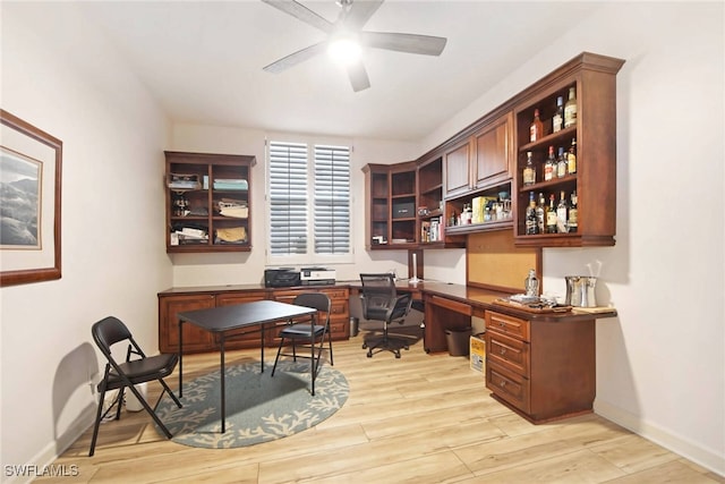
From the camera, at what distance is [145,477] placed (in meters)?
1.87

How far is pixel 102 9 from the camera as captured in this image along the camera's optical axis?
240cm

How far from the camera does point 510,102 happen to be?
2891 millimetres

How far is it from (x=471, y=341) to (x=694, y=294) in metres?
1.93

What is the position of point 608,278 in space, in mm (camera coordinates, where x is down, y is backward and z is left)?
(273, -2439, -1858)

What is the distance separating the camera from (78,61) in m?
2.33

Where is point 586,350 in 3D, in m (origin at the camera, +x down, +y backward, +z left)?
(0.86, -2.56, -1.77)

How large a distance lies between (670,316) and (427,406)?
5.90ft

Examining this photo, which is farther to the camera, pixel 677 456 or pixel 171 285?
pixel 171 285

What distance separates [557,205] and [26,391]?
3731 millimetres

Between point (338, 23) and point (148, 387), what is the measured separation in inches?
140

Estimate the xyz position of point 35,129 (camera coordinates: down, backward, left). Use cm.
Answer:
(-65, -187, 189)

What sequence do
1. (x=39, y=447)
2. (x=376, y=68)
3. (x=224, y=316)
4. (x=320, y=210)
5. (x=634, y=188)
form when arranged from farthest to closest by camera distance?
1. (x=320, y=210)
2. (x=376, y=68)
3. (x=224, y=316)
4. (x=634, y=188)
5. (x=39, y=447)

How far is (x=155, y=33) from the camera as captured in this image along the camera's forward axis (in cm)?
269

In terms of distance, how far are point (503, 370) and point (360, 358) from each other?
5.62 feet

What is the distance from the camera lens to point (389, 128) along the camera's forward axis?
16.2ft

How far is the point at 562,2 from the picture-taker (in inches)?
94.5

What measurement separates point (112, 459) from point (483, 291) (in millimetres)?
3451

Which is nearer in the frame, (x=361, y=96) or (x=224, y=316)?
(x=224, y=316)

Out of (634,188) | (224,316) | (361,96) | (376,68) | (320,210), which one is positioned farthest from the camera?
(320,210)

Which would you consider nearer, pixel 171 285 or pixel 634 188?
pixel 634 188

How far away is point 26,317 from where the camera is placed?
1815 mm

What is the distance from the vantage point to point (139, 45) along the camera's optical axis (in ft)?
9.34
